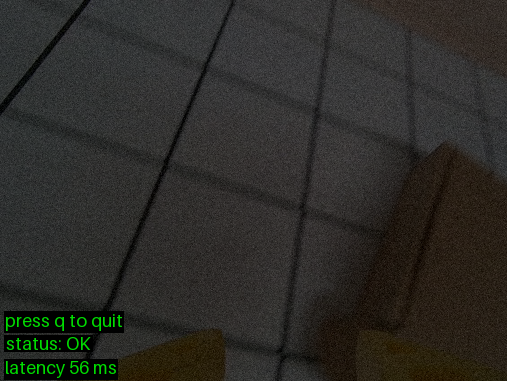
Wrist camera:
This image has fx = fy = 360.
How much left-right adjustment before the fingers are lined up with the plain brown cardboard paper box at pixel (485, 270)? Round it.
12 cm right
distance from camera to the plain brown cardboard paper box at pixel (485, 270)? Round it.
around 22 cm
